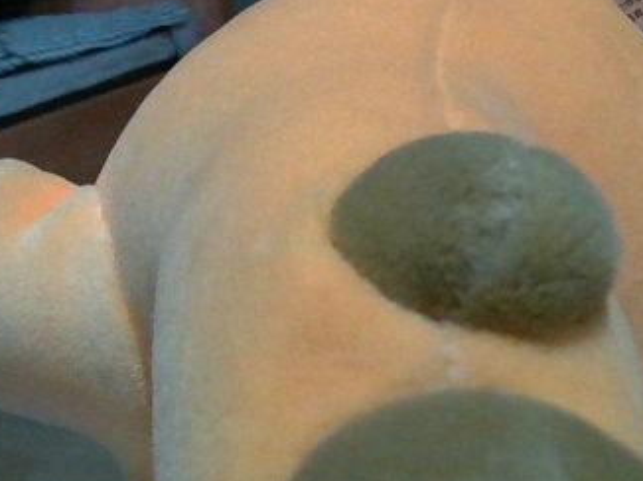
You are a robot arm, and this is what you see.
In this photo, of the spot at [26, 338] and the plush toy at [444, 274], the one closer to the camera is the plush toy at [444, 274].
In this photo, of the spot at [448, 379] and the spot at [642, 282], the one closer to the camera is the spot at [448, 379].
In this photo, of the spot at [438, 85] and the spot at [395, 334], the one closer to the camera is the spot at [395, 334].
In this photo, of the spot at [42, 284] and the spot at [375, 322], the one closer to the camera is the spot at [375, 322].
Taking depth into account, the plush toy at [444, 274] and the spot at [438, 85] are 43 mm apart.
